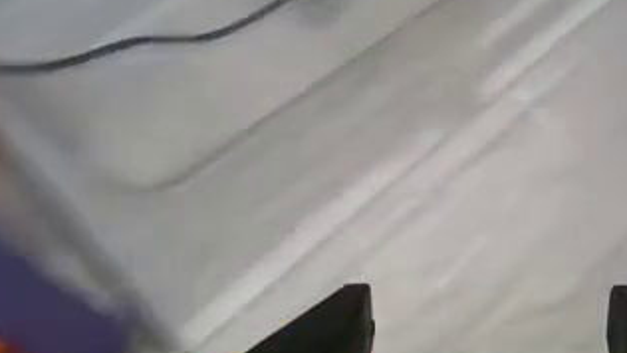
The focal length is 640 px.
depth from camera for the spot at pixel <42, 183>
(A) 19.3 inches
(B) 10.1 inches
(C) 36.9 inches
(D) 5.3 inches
B
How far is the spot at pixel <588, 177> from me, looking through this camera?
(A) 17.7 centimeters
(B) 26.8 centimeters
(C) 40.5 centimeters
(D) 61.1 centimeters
B
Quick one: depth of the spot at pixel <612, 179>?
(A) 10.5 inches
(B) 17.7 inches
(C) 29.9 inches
A
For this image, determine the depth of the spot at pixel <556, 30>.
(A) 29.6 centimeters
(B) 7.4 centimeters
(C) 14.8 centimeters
A
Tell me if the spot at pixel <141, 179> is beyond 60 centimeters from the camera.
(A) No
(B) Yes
A
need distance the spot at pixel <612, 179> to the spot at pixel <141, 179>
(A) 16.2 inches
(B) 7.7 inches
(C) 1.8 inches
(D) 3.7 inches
B
